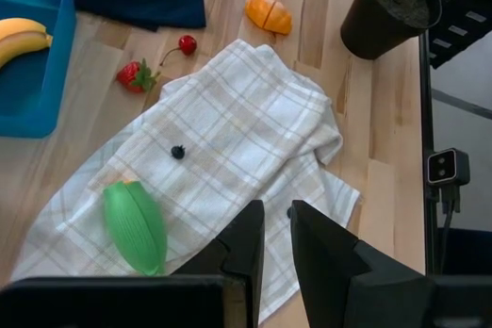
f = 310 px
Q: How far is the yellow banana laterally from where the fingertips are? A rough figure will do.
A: Left 255 mm.
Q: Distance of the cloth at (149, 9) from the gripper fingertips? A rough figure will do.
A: 385 mm.
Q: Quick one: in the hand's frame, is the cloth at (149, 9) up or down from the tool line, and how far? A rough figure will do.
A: Up 108 mm.
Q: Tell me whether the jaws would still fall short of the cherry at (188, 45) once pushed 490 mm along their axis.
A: No.
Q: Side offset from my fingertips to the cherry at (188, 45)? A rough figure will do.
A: Left 95 mm.
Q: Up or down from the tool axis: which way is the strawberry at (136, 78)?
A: Up.
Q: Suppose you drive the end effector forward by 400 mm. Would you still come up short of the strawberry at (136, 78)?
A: No.
